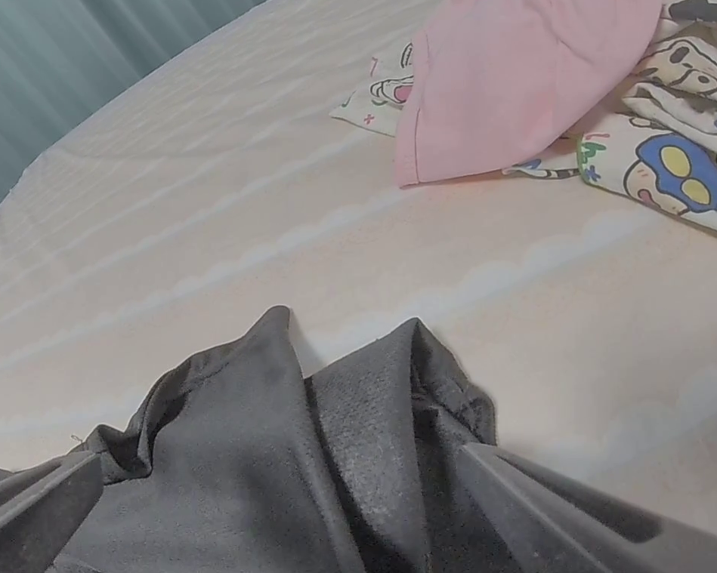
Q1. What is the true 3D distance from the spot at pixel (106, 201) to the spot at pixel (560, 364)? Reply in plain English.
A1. About 48.3 cm apart.

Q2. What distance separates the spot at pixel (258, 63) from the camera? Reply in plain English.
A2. The camera is 48.7 cm from the spot at pixel (258, 63).

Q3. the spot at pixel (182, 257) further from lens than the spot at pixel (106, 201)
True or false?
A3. False

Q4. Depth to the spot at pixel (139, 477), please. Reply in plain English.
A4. Approximately 14.9 cm.

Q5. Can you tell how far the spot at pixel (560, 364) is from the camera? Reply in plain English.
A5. Maybe 13.8 cm.

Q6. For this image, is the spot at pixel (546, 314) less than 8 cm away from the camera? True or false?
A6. False

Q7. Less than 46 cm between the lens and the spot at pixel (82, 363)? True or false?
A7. True

